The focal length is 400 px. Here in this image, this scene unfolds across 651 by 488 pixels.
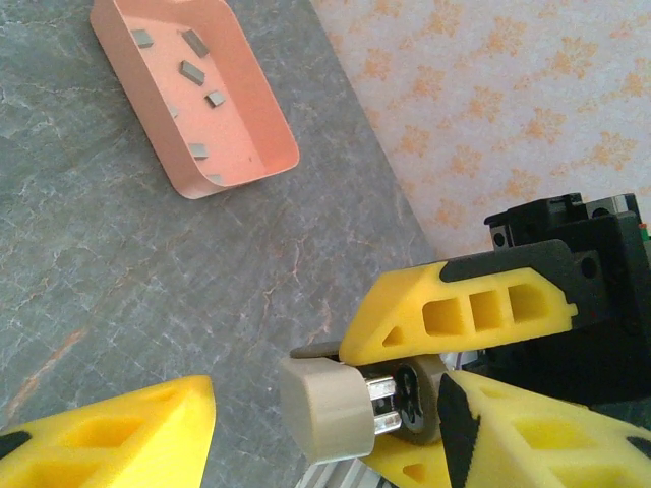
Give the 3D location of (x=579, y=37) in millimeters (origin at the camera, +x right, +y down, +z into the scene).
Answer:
(339, -273, 520)

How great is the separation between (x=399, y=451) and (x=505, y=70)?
610mm

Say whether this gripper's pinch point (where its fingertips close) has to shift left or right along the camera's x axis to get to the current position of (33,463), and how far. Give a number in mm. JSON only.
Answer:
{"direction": "left", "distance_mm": 44}

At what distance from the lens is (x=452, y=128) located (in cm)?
63.6

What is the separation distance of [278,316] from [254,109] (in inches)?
8.06

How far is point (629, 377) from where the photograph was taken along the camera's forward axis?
113 millimetres

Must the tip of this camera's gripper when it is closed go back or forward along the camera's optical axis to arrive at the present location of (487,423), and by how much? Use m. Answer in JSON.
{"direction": "back", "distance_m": 0.027}

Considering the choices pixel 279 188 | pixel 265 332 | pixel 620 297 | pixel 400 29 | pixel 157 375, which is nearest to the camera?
pixel 620 297

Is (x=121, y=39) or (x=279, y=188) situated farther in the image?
(x=279, y=188)

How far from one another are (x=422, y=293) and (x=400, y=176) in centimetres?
61.8

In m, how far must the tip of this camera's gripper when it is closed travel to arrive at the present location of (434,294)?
0.041

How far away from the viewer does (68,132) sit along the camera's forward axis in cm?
27.0

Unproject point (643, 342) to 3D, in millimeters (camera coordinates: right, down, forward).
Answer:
(92, 28, 113)

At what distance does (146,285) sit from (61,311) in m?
0.056

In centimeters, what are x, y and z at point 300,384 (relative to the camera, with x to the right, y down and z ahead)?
(-0.5, 3.5, 10.1)

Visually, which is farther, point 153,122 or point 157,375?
point 153,122

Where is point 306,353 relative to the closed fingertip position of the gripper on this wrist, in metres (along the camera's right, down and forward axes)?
(-0.006, -0.001, 0.032)

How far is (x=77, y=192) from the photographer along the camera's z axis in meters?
0.262

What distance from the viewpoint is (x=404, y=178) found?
2.300ft

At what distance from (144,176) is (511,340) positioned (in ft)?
0.917

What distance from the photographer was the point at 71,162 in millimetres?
265

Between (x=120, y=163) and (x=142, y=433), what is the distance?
27.1cm

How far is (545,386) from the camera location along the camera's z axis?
12.4 centimetres

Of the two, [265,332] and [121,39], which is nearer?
[121,39]

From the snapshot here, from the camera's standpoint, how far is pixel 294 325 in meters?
0.376

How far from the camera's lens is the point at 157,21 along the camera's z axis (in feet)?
1.183

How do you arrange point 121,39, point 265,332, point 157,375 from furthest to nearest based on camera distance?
point 265,332
point 121,39
point 157,375
